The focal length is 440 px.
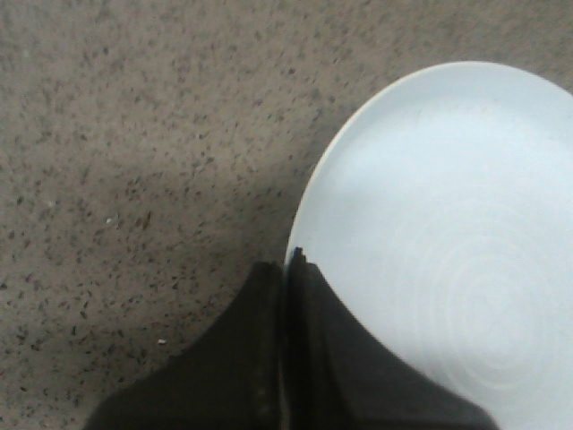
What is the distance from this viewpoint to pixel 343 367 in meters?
0.071

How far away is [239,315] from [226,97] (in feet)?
0.466

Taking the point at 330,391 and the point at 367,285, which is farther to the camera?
the point at 367,285

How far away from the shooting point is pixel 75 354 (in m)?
0.168

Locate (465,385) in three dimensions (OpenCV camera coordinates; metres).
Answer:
(0.067, 0.071, 0.166)

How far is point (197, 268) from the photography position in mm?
185

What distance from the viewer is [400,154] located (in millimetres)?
177

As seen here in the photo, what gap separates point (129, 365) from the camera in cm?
17.0

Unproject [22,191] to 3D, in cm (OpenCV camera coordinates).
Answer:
(-10.9, -0.2, 18.2)

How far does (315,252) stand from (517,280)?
0.087m

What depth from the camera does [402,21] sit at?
25.0cm

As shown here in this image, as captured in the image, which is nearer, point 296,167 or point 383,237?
point 383,237

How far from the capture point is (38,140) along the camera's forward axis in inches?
7.45

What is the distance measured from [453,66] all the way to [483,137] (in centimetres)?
3.5

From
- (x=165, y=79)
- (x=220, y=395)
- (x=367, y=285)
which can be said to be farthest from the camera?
(x=165, y=79)

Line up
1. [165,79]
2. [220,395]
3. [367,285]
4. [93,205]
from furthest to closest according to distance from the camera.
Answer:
1. [165,79]
2. [93,205]
3. [367,285]
4. [220,395]

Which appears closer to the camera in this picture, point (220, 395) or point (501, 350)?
point (220, 395)

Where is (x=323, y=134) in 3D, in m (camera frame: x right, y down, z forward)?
(0.018, -0.029, 0.213)

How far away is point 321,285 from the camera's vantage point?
10.7 centimetres

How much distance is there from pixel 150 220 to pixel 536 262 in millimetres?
163

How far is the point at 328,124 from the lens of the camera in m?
0.216

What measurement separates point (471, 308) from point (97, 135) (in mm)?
172

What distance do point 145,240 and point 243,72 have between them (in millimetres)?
94
